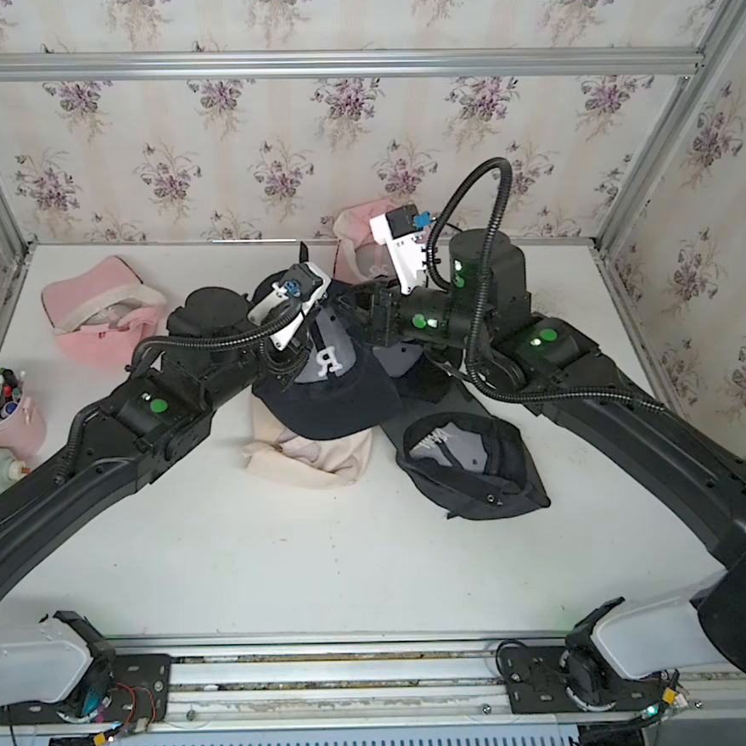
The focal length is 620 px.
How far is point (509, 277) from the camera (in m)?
0.562
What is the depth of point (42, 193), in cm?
118.4
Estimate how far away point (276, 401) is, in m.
0.832
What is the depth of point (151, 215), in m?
1.223
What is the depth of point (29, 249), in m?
1.257
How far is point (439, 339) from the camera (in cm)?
64.6
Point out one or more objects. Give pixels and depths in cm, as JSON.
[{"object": "pink cap", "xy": [101, 316], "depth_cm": 111.5}]
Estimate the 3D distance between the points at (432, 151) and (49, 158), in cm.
70.3
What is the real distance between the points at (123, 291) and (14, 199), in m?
0.301
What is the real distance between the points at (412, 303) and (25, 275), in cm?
83.6
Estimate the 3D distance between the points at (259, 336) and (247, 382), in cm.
14.8
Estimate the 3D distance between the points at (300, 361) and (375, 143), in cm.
61.3
